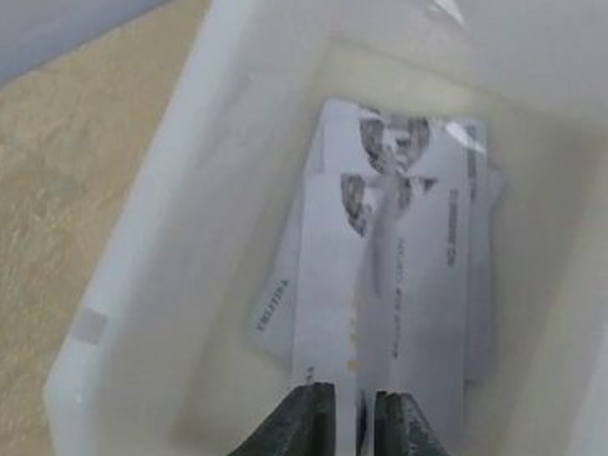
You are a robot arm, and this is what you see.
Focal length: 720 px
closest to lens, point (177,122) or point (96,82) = point (177,122)
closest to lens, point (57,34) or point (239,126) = point (239,126)
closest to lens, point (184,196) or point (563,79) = point (184,196)
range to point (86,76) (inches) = 10.2
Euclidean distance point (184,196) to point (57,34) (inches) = 4.7
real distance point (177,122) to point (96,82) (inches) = 4.1
